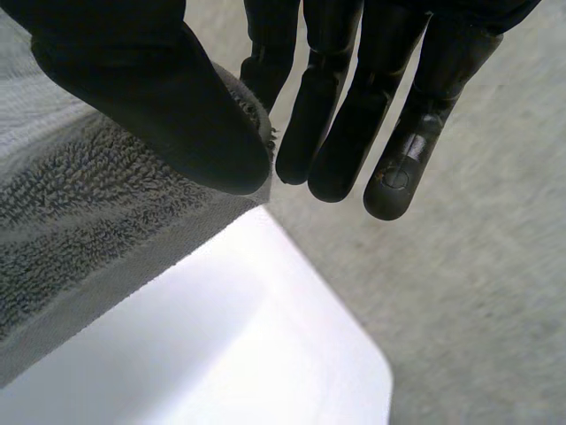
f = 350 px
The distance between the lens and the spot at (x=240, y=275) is 52.7 cm.
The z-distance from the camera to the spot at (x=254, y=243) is 61.3 cm.
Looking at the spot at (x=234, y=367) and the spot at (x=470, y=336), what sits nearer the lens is the spot at (x=234, y=367).
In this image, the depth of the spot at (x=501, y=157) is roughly 54.7 cm.
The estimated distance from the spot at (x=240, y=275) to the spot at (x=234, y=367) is 14.6 cm.
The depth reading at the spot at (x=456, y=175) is 57.8 cm.
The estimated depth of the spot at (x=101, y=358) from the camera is 31.0 cm.
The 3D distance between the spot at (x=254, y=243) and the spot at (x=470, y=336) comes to 42.9 cm.
